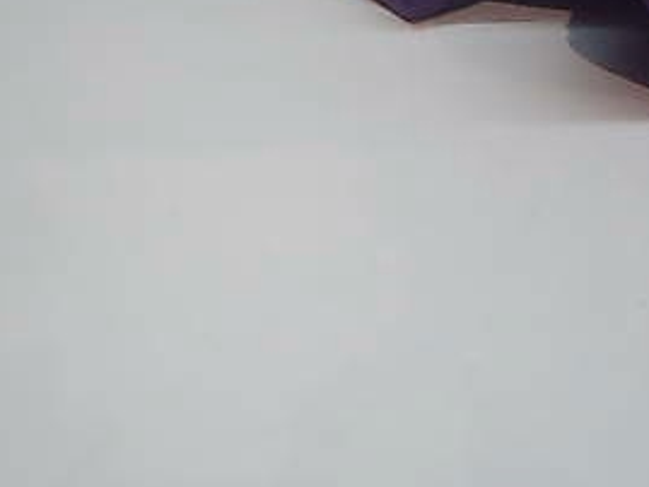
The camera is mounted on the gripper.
[request] Give me the range from the camera to the point at 6,329.
[reply] I'd estimate 27.9 centimetres.
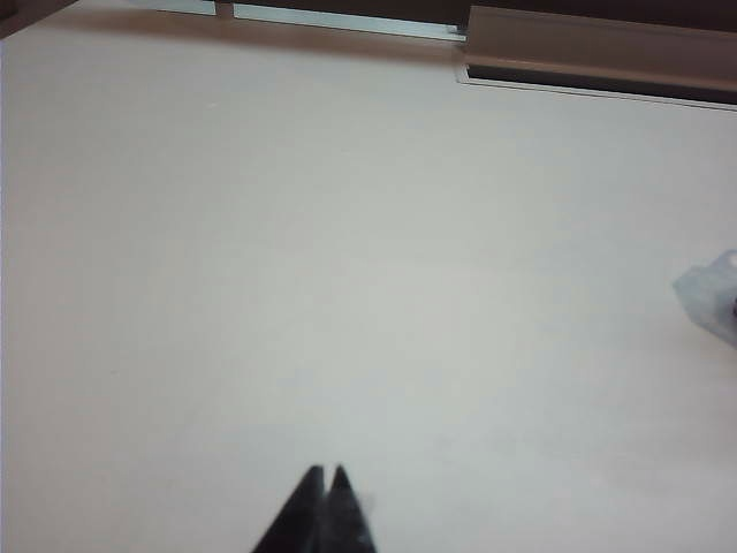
[request] Give me the range from the camera to the point at 283,469.
[reply] I'd estimate 22.3 centimetres.
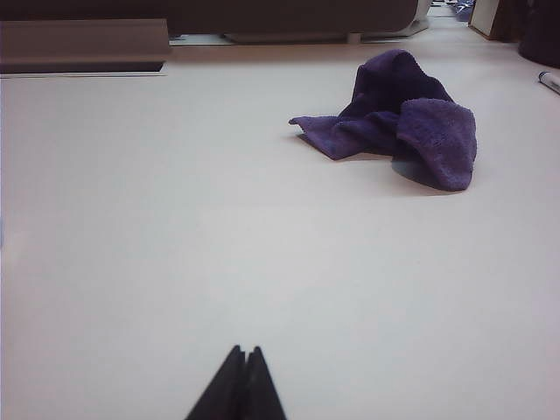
[request] Give me the range from the camera to the point at 483,381.
[reply] I'd estimate 21.6 centimetres.
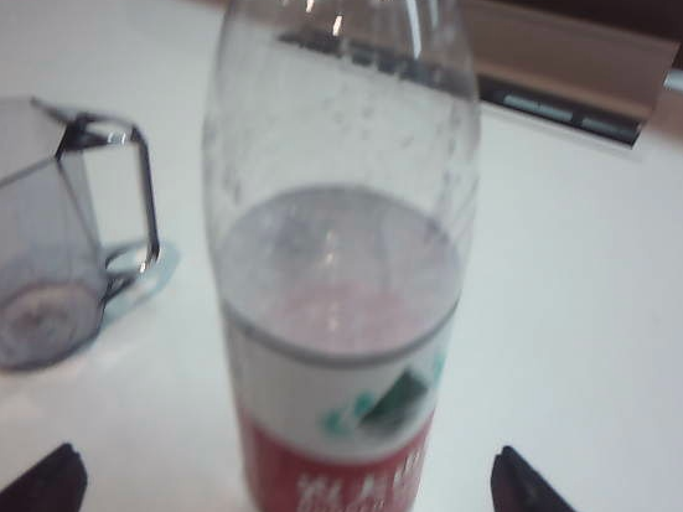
[request] Give me the range from the camera to the point at 528,441.
[reply] I'd estimate 25.0 centimetres.
